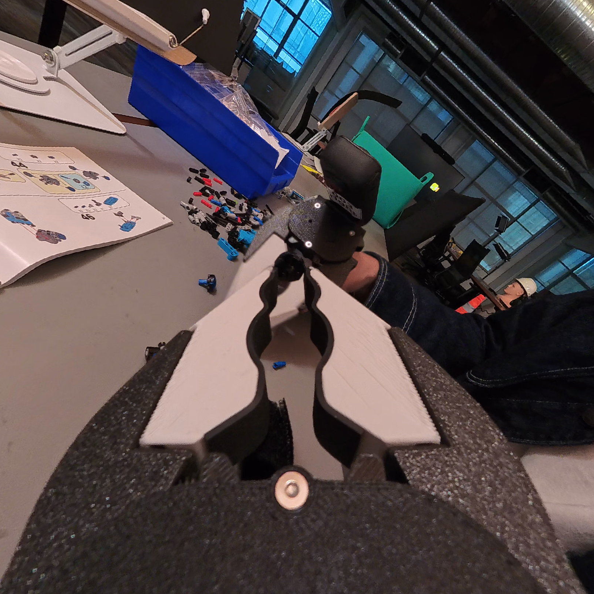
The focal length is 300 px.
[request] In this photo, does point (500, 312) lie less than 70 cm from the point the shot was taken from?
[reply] yes
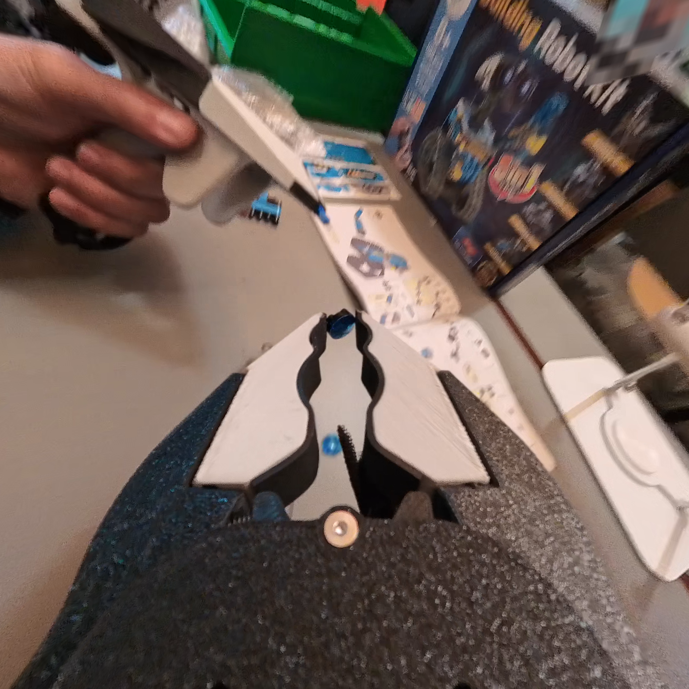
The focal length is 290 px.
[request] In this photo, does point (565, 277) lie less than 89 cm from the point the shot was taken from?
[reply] no
